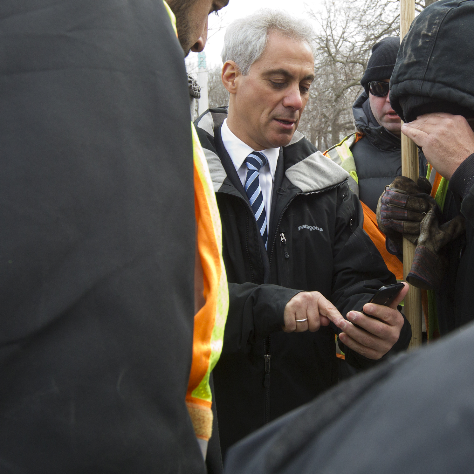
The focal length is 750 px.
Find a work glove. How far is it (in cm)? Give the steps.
Pixel: (433, 249)
Opposite edges: (421, 288), (439, 207)
Span in the image = sqrt((439 - 421)^2 + (288 - 207)^2) = 83 px
Actual span ≈ 14.6 cm
Distance = focal length * actual span / span in the image = 750 * 14.6 / 83 = 131.9 cm
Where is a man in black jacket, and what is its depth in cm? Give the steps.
Pixel: (285, 237)
Opposite edges: (262, 13), (302, 403)
Span in the image = sqrt((302 - 262)^2 + (403 - 13)^2) = 392 px
Actual span ≈ 73.0 cm
Distance = focal length * actual span / span in the image = 750 * 73.0 / 392 = 139.7 cm
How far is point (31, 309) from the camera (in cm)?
65.2
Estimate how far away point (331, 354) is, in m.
1.398
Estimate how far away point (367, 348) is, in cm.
125.8
